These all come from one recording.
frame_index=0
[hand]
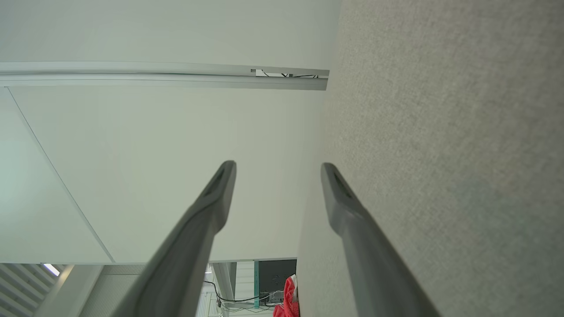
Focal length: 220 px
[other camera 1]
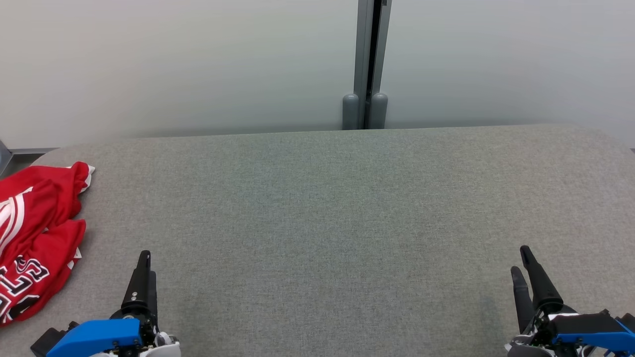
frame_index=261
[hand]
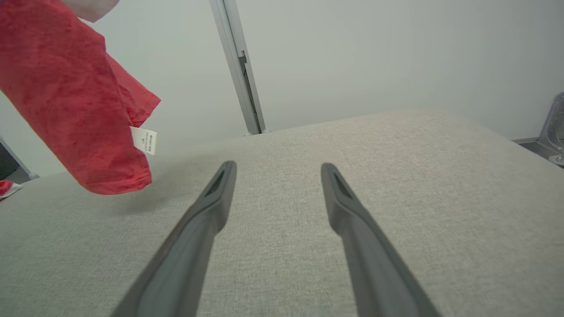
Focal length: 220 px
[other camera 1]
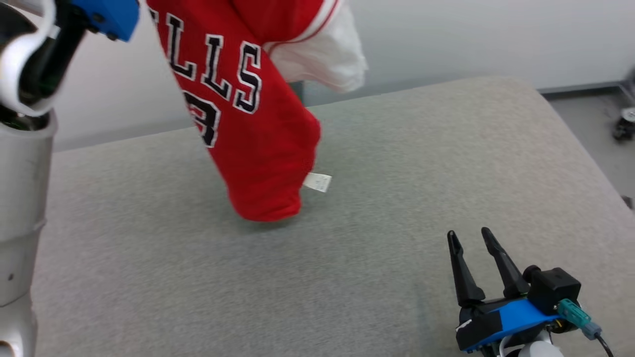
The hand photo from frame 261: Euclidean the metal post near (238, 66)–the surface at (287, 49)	15.3 centimetres
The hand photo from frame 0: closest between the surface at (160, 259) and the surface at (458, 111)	the surface at (160, 259)
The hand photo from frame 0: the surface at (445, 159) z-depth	12.7 centimetres
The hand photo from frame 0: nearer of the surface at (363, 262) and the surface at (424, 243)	the surface at (363, 262)
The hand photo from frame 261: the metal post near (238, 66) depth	64.8 centimetres
